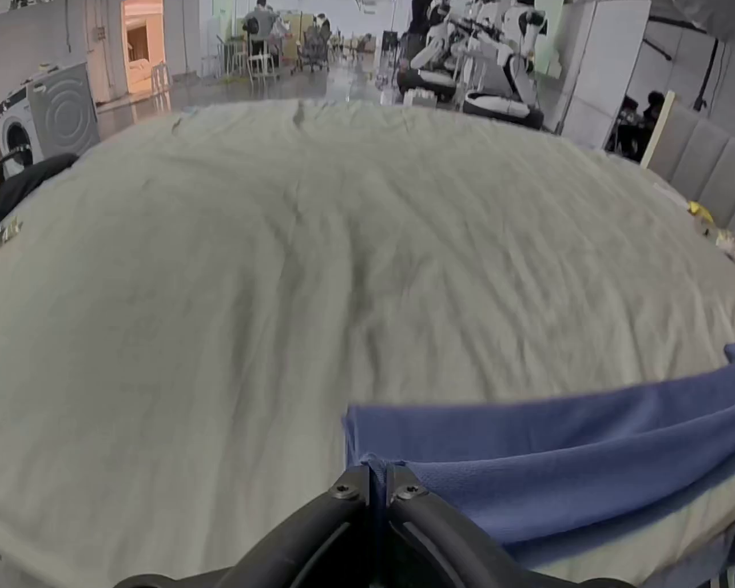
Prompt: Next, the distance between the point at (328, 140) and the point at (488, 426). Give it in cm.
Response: Approx. 53.4 centimeters.

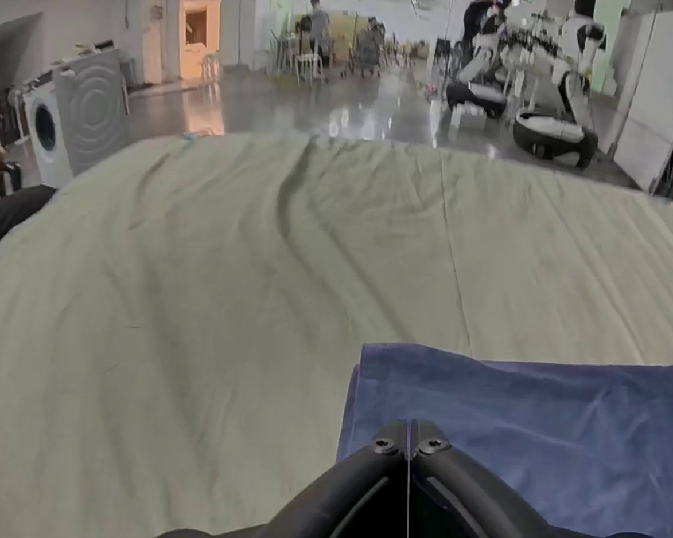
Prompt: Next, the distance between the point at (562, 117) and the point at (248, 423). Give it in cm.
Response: Approx. 302.8 centimeters.

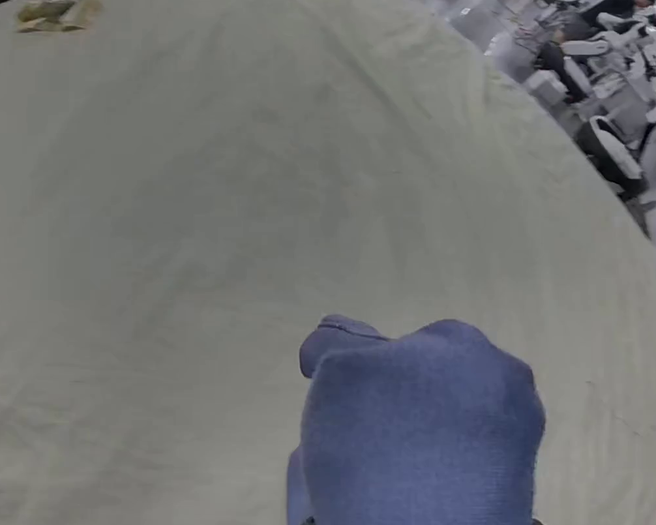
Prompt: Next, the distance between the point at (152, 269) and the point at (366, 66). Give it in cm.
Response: Approx. 39.6 centimeters.

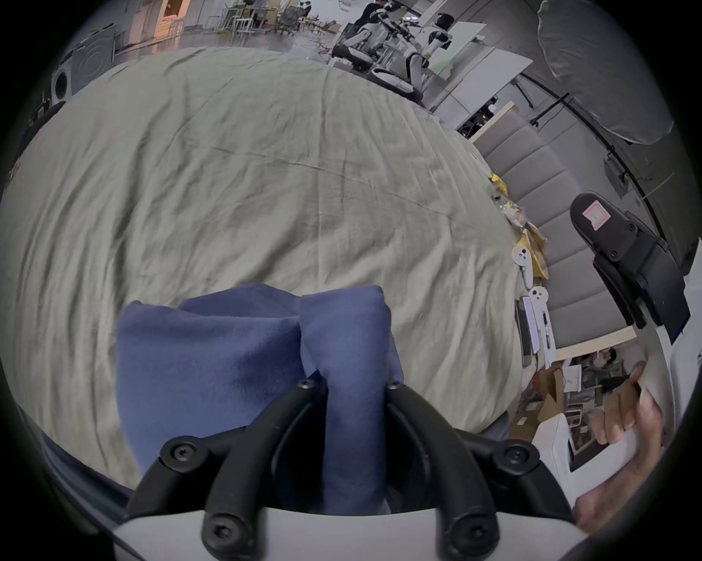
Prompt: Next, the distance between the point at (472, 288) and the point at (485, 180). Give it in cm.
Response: Approx. 59.4 centimeters.

